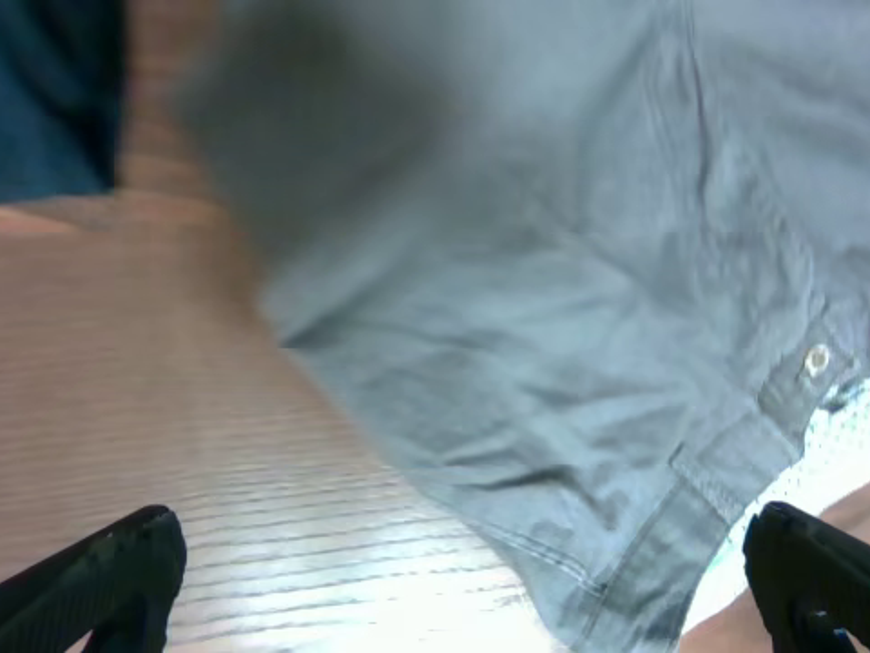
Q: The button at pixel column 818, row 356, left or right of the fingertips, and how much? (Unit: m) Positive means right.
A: +0.183
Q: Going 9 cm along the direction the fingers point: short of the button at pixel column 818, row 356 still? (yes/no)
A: Yes
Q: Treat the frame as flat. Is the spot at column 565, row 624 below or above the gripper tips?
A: Below
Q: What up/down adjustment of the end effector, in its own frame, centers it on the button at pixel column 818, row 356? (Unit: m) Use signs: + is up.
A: -0.076
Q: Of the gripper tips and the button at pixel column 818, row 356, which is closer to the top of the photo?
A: The button at pixel column 818, row 356
